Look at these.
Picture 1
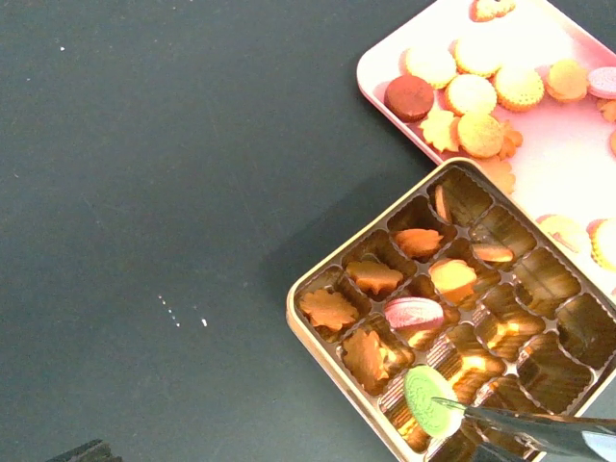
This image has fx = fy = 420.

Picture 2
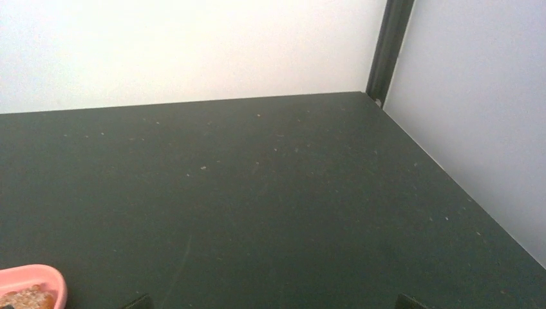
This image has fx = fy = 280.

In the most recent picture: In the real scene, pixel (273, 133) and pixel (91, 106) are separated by 319 mm, point to point.
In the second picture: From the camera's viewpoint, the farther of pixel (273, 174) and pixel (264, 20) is pixel (264, 20).
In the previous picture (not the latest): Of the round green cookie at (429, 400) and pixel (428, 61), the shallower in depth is the round green cookie at (429, 400).
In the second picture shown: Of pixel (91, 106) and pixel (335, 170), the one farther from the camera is pixel (91, 106).
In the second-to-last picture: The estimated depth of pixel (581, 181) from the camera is 384 mm.
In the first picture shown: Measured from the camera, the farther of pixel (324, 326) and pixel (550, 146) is pixel (550, 146).
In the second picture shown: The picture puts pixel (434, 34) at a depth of 390 mm.
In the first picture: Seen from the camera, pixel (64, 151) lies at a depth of 360 mm.
